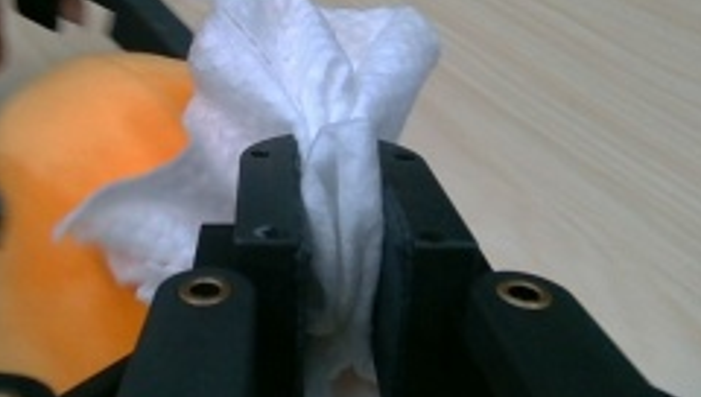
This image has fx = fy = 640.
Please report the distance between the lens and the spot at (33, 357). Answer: about 10.6 centimeters
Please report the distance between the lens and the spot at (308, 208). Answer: about 8.6 centimeters
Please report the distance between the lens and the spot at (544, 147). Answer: about 27.6 centimeters
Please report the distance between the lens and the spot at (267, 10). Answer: about 10.8 centimeters
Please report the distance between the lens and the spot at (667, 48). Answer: about 32.0 centimeters
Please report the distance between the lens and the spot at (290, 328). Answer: about 7.5 centimeters
